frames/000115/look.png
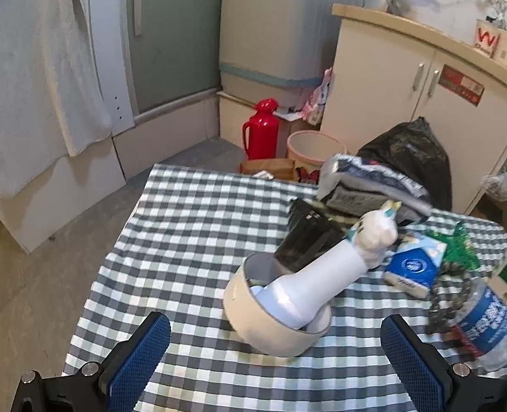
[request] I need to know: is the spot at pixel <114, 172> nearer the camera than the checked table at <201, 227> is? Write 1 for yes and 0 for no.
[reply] 0
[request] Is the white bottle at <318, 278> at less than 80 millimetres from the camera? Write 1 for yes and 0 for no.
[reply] 0
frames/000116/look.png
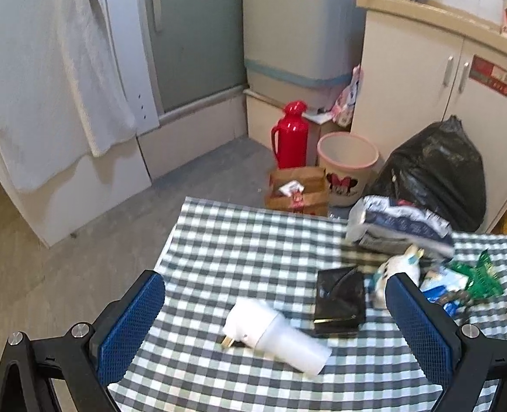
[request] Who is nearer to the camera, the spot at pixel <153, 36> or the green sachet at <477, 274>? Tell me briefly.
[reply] The green sachet at <477, 274>, it seems.
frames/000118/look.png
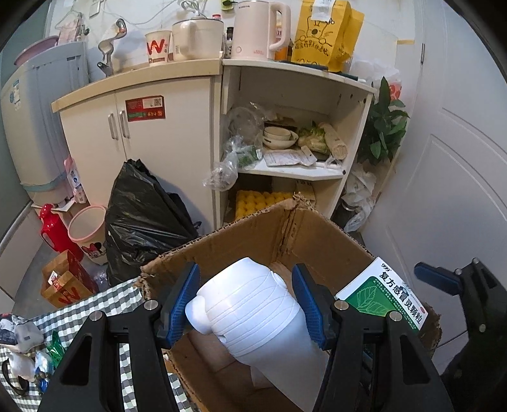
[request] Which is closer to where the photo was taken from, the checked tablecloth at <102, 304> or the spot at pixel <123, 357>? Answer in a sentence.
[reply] The nearer one is the spot at pixel <123, 357>.
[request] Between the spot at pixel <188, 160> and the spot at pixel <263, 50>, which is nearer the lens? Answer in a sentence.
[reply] The spot at pixel <263, 50> is in front.
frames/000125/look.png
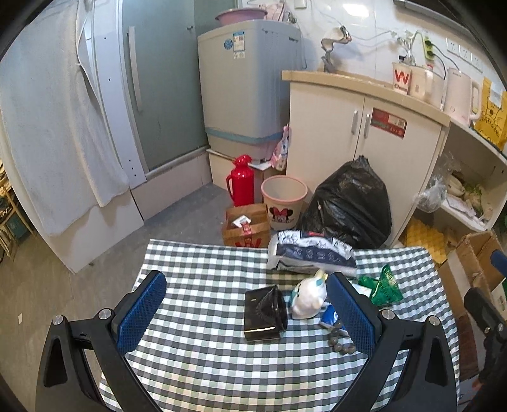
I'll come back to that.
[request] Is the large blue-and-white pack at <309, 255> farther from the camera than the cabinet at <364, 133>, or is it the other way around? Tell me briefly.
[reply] The cabinet, I'd say.
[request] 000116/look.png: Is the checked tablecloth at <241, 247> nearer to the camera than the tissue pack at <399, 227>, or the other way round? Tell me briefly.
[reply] The tissue pack, it seems.
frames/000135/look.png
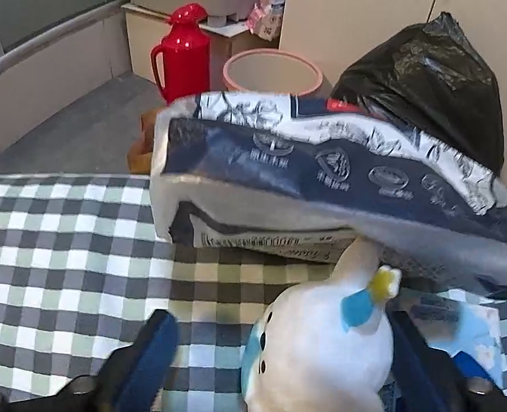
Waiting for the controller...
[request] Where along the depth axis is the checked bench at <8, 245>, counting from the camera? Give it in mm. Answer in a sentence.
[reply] It's roughly 142 millimetres from the lens.
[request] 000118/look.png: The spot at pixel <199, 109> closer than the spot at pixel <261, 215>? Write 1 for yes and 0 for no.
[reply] 0
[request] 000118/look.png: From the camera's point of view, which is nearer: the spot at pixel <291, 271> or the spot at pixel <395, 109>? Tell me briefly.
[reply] The spot at pixel <291, 271>, it seems.
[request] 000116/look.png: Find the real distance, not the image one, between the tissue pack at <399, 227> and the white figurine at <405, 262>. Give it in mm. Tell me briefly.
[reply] Around 35 millimetres, point to point.
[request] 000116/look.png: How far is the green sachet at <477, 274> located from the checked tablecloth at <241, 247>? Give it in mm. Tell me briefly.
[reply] About 293 millimetres, straight-line.
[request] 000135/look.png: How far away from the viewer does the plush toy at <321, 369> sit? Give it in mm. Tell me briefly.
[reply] About 76 millimetres.
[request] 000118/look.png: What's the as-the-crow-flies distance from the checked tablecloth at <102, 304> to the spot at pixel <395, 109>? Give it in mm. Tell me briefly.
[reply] Roughly 1038 millimetres in a straight line.
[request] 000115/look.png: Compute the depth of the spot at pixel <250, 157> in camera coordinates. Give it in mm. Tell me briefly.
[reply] 1067 millimetres or so.
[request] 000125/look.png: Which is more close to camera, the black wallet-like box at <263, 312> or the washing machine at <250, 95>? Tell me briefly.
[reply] the black wallet-like box
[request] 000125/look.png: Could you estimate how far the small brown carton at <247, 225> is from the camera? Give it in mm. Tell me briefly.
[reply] Estimated at 760 millimetres.
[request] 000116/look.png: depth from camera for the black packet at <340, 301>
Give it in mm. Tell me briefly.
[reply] Looks like 234 millimetres.
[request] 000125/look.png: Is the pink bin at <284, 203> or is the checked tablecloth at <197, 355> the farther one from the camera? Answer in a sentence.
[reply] The pink bin is further away.
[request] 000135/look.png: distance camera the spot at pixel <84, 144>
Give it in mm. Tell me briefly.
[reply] About 950 millimetres from the camera.
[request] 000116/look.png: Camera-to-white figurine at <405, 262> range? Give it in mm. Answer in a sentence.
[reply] I'd say 231 millimetres.
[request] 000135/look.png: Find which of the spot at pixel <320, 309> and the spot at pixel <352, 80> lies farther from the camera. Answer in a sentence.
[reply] The spot at pixel <352, 80> lies farther out.
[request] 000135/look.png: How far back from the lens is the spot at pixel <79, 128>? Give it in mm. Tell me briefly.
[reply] Roughly 995 millimetres.
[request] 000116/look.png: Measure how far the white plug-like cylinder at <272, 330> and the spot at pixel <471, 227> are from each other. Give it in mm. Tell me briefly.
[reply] Roughly 778 millimetres.
